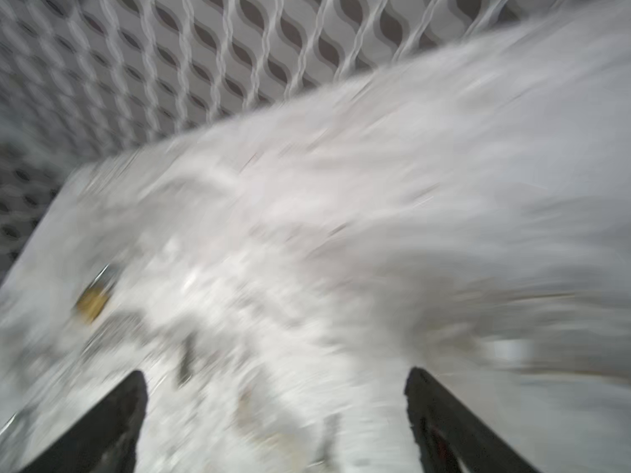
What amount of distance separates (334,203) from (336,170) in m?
0.044

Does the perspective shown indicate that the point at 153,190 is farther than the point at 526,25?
Yes

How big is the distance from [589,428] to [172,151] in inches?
22.18

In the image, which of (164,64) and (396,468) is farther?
(164,64)

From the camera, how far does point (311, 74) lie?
1.400ft

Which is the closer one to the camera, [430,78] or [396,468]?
[396,468]

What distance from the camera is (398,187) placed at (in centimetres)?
28.4

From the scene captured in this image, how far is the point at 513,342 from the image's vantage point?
203 millimetres

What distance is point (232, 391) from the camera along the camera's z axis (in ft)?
0.814

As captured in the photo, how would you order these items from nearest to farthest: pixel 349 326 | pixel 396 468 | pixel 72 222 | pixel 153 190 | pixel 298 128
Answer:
pixel 396 468, pixel 349 326, pixel 298 128, pixel 153 190, pixel 72 222

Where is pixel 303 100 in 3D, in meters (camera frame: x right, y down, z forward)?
(-0.019, -0.186, 0.404)

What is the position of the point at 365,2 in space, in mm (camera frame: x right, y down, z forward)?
(60, -270, 348)

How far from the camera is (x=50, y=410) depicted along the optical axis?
309 mm

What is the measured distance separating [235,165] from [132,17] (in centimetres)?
26.0

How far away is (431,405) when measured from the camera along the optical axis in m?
0.087

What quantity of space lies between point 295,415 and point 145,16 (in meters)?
0.513

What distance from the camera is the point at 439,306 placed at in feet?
0.741

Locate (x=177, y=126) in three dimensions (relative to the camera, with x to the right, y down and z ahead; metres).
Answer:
(-0.285, -0.211, 0.538)

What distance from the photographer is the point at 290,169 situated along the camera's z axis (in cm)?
34.9

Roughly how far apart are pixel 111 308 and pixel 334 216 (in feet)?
1.053

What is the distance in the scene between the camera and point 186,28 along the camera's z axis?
0.383 meters

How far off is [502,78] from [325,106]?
0.188 meters

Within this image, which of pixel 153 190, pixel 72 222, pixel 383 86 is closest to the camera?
pixel 383 86
